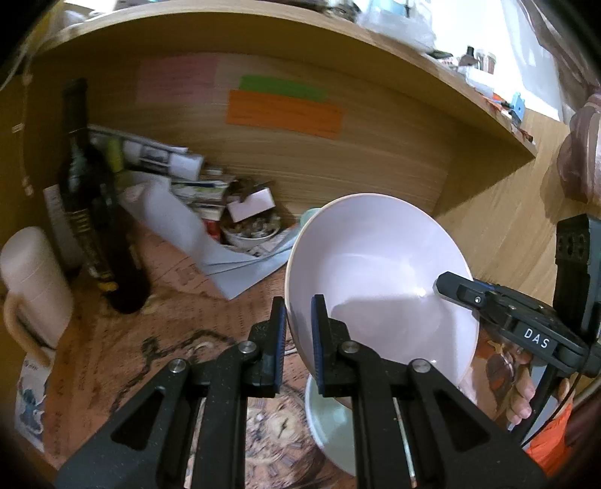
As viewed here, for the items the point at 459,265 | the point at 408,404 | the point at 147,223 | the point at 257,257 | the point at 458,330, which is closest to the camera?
the point at 408,404

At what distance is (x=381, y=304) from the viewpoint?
0.573ft

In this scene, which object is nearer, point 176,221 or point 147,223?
point 147,223

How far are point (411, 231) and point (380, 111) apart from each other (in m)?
0.318

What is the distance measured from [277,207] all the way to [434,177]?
0.391 metres

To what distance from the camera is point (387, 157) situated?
17.33 inches

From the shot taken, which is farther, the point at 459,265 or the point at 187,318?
the point at 187,318

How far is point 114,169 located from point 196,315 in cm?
21.8

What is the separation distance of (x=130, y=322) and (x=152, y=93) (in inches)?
14.41

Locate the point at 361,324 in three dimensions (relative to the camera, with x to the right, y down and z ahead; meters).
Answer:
(0.047, 0.062, 0.163)

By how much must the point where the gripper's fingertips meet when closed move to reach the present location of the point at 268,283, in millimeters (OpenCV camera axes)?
(-49, 28, 215)

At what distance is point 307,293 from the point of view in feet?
0.479

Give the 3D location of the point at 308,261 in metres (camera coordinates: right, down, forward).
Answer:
(0.005, 0.012, 0.148)

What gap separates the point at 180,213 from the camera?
280mm

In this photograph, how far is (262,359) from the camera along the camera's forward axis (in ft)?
0.241

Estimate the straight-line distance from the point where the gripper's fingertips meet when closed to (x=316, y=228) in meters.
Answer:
0.051

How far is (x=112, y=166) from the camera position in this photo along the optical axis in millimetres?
204

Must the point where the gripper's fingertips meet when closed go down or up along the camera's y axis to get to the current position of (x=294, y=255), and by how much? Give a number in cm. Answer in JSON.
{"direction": "up", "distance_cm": 2.7}

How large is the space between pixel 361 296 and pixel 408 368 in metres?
0.111

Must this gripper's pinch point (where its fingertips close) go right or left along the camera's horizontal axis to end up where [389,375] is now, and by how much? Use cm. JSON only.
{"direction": "right", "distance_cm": 3.1}

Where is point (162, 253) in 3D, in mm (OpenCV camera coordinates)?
(-181, 15, 264)

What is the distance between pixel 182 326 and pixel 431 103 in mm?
551

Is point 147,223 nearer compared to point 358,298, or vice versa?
point 358,298

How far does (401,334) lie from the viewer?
0.526 feet

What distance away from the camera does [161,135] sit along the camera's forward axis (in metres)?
0.324

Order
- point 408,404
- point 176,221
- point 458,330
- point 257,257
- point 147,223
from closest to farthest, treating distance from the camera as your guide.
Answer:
point 408,404 < point 458,330 < point 147,223 < point 176,221 < point 257,257

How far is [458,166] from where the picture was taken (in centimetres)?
44.8
